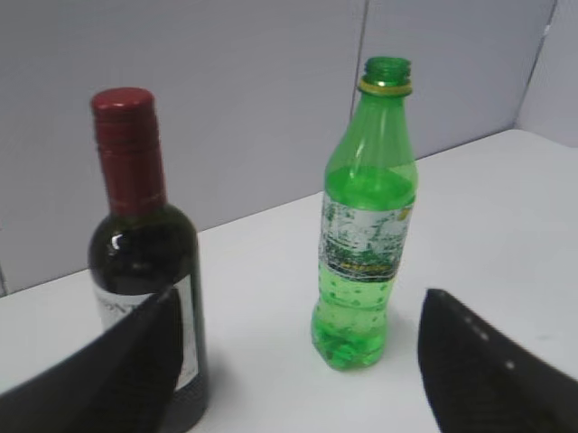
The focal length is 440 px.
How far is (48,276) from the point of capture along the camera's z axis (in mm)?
393

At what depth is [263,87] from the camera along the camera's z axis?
1.505 ft

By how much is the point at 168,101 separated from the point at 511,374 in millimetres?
376

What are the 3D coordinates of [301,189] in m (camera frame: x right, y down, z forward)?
(0.012, -0.018, 0.558)

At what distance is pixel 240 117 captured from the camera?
46.0 cm

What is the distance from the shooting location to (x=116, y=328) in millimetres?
93

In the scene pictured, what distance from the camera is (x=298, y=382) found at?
305mm

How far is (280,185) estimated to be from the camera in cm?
53.3

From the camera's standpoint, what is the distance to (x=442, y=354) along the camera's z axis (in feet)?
0.337

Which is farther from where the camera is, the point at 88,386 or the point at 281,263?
the point at 281,263

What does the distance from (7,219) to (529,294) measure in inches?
18.28

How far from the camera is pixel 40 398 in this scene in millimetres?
69

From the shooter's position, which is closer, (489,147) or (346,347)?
(346,347)

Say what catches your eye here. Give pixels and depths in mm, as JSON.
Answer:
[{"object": "dark wine bottle", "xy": [145, 262], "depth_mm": 211}]

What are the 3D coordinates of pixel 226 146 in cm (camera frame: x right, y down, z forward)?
(-6.9, -6.1, 46.5)

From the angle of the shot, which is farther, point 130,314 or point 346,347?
point 346,347

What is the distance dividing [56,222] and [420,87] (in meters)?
0.461

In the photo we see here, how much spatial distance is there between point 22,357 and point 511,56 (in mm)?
731
